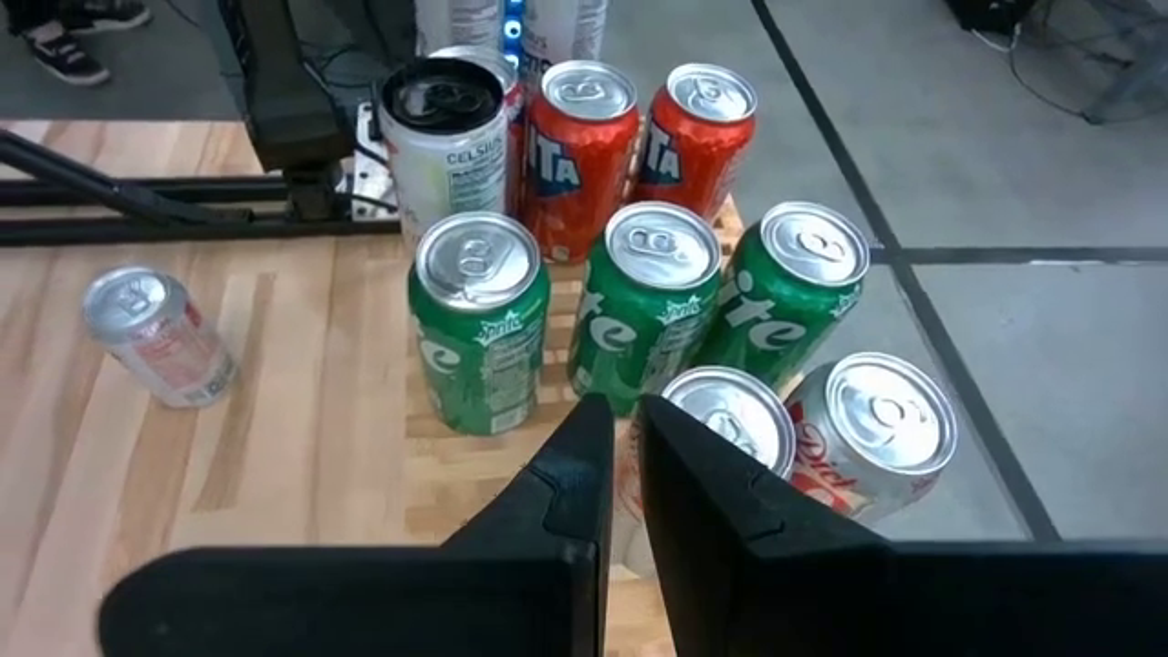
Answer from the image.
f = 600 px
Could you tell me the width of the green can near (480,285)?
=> 6 cm
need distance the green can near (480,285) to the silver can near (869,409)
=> 16 cm
